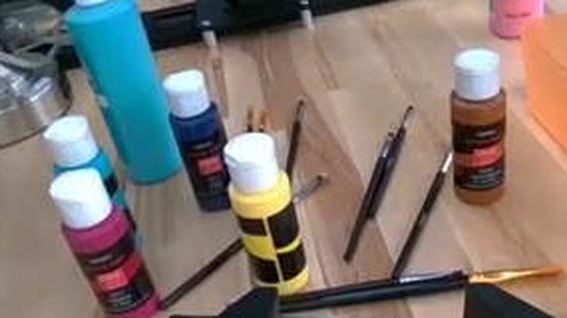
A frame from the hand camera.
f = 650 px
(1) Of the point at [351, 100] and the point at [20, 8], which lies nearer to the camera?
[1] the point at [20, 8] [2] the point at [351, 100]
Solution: 2
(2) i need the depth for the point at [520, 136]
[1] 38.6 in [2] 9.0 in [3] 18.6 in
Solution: 3
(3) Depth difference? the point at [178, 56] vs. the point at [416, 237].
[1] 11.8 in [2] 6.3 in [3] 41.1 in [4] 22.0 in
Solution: 1
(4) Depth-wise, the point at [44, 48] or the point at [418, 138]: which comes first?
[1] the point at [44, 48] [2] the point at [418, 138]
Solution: 2
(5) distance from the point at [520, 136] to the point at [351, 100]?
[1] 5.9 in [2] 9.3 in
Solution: 1
